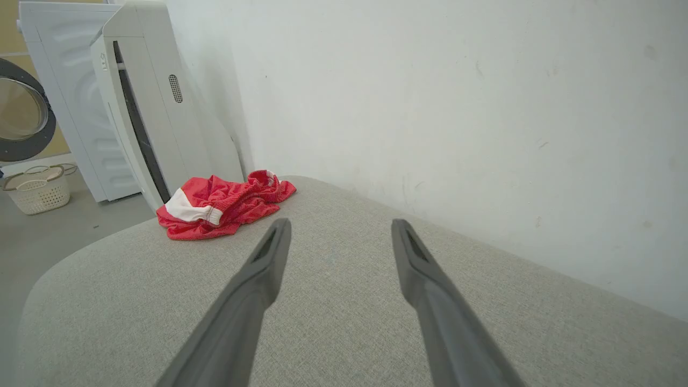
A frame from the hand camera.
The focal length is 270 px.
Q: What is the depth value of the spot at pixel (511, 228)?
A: 471 millimeters
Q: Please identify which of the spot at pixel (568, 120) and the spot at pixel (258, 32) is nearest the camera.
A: The spot at pixel (568, 120)
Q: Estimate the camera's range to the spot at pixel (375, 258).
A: 323 millimeters
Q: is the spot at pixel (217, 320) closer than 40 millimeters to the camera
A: Nope
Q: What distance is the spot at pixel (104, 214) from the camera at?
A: 1326 millimeters
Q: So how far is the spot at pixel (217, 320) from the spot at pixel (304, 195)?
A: 455 millimeters
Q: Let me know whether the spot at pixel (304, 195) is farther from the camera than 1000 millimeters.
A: Nope
